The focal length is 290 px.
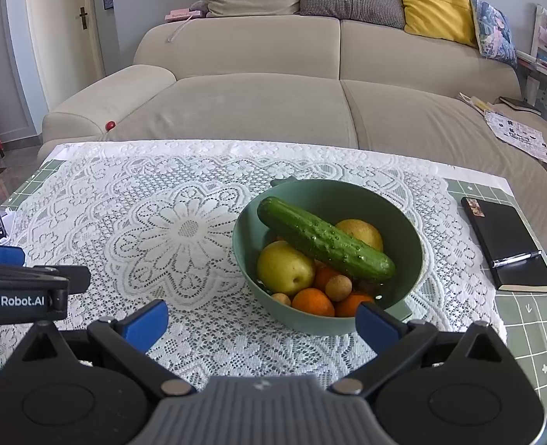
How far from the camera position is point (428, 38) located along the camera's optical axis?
992 mm

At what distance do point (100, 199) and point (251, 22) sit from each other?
106.5 cm

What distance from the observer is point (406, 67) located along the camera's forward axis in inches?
41.31

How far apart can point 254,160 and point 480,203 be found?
1.476ft

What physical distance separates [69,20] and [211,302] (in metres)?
3.011

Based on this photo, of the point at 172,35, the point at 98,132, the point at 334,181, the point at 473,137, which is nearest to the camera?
the point at 334,181

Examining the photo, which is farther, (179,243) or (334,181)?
(179,243)

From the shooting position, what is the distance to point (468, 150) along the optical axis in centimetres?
64.6

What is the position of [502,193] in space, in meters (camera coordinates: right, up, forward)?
(0.521, 0.071, 0.508)

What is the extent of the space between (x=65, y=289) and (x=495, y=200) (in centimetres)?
68.5

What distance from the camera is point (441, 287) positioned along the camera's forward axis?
32.9 centimetres

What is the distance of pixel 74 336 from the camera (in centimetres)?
7.3

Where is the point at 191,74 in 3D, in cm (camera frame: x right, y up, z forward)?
(-37.0, 68.5, 118.4)

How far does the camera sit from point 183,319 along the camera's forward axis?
304 millimetres

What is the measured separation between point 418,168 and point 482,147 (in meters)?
0.332

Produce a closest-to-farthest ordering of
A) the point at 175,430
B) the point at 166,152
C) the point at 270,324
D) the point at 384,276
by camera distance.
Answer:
the point at 175,430 → the point at 384,276 → the point at 270,324 → the point at 166,152

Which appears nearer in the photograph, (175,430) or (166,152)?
(175,430)

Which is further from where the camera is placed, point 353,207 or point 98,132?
point 98,132

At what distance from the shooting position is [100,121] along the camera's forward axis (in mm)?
783

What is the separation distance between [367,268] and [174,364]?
0.718ft

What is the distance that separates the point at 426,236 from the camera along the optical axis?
0.402 m

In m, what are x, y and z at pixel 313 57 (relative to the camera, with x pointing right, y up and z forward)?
(0.175, 0.702, 1.096)

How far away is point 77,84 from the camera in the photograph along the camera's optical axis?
2.119 metres
